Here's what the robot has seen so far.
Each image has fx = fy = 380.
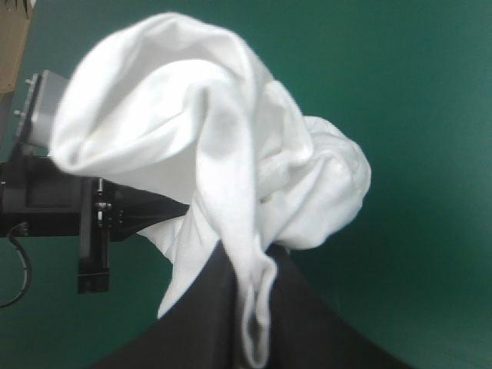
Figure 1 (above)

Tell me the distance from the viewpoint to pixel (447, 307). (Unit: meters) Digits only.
0.200
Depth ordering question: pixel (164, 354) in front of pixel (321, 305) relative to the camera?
Yes.
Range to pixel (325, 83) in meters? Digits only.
0.267
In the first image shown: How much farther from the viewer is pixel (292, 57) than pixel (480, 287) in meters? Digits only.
0.098
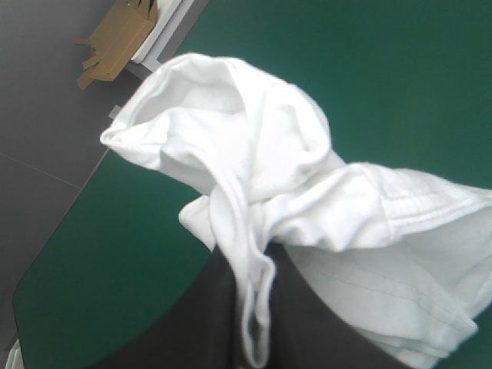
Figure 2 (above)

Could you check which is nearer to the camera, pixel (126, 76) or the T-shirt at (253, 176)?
T-shirt at (253, 176)
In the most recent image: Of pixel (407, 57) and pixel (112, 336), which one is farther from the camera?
pixel (112, 336)
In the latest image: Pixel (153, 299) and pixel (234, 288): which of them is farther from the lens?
pixel (153, 299)
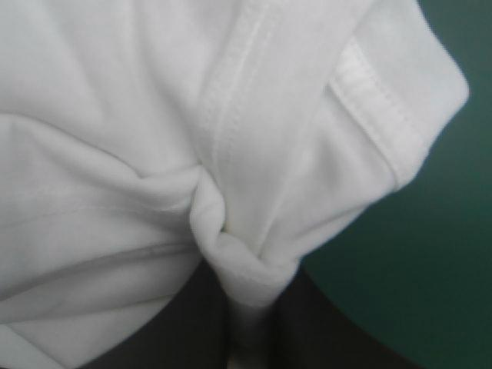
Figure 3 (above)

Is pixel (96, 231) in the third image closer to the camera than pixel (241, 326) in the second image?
No.
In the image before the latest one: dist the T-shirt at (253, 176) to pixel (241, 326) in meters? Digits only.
0.040
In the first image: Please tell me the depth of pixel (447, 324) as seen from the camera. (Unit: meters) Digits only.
0.199
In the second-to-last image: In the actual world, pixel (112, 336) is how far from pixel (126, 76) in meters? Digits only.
1.635
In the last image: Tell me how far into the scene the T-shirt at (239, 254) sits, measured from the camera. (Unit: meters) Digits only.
0.090
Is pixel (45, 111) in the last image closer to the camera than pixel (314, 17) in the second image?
Yes.
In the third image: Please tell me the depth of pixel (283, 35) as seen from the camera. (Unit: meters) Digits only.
0.089
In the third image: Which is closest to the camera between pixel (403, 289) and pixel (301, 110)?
pixel (301, 110)
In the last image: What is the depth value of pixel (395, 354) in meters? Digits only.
0.065
